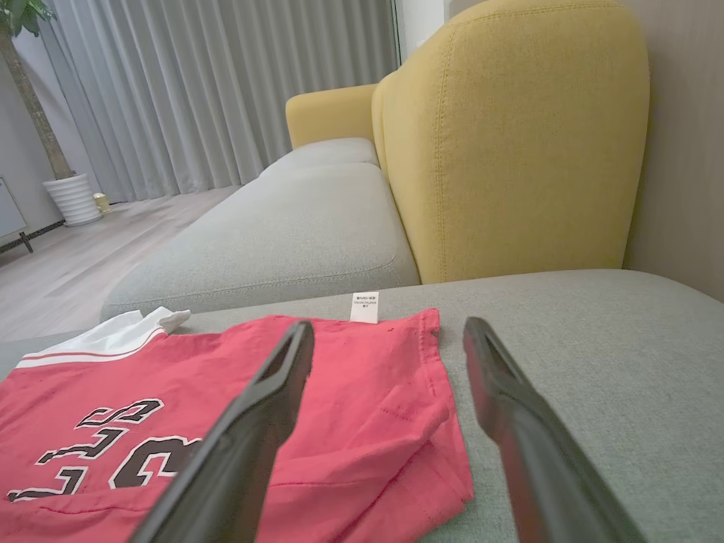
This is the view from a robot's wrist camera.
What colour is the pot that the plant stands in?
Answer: White
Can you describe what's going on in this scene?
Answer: A red garment with black and white lettering lies on the seat of a sofa, with two dark gripper fingers reaching over it. Behind it the sofa stretches back towards long curtains, and a potted plant stands on the floor at the left.
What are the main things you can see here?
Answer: A sofa, a red jersey, curtains, a potted plant and gripper fingers
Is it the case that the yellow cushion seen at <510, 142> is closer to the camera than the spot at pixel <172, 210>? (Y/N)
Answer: Y
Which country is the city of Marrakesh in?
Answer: Morocco
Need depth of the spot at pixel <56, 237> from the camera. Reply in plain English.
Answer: The spot at pixel <56, 237> appears at a camera distance of 286 cm.
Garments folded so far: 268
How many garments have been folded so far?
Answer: So far, 268 garments have been folded.
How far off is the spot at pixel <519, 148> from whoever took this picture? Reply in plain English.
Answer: The spot at pixel <519, 148> appears at a camera distance of 47 cm.
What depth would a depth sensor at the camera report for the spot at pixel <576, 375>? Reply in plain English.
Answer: The depth of the spot at pixel <576, 375> is 26 cm.
